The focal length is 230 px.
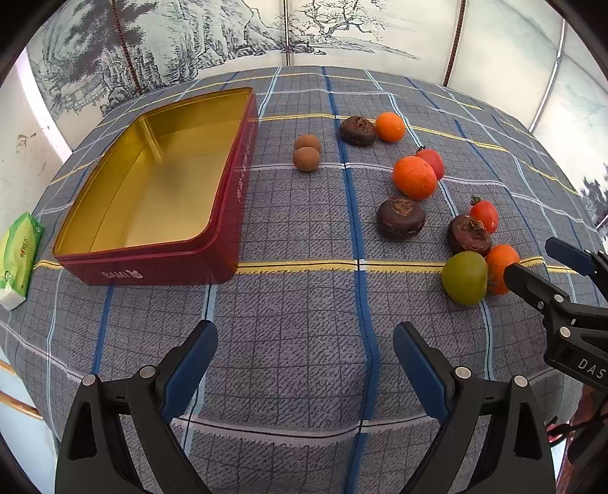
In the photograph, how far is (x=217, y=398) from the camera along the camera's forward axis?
113 millimetres

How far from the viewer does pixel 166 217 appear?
187mm

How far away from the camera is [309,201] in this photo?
0.620ft

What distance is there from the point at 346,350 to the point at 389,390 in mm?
36

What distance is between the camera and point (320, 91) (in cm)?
31.9

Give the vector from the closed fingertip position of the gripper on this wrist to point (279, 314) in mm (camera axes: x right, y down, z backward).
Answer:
(-15, 1, -11)

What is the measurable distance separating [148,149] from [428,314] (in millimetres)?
377

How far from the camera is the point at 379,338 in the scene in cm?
13.0

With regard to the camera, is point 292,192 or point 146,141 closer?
point 292,192

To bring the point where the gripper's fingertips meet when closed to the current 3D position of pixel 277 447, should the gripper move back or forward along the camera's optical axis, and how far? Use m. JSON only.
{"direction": "back", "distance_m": 0.034}

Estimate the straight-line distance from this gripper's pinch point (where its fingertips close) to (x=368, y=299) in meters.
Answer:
0.045

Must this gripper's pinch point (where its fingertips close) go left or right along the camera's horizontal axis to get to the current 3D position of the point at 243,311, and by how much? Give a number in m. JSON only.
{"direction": "left", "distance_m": 0.039}

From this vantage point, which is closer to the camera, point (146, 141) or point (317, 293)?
point (317, 293)

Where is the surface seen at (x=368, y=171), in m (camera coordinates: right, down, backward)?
(0.062, -0.083, -0.208)

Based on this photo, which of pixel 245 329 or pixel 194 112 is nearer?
pixel 245 329

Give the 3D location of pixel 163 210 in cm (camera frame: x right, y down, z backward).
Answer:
(-13.6, -4.5, -19.2)

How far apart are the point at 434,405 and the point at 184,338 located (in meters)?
0.146

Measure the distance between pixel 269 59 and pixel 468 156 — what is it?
598 millimetres

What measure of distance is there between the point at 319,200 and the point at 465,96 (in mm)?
613

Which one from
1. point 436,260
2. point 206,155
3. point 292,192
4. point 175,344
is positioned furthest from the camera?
point 206,155

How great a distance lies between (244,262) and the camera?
0.163m

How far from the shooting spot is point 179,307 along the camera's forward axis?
0.145 m

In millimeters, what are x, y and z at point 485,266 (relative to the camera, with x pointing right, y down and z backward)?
(122, 6, -124)

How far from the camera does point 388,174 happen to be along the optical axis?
208 mm

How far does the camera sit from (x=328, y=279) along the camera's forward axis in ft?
0.502

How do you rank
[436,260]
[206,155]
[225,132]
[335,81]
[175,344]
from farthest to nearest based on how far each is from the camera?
[335,81] > [225,132] > [206,155] > [436,260] > [175,344]

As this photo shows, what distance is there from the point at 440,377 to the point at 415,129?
0.317 metres
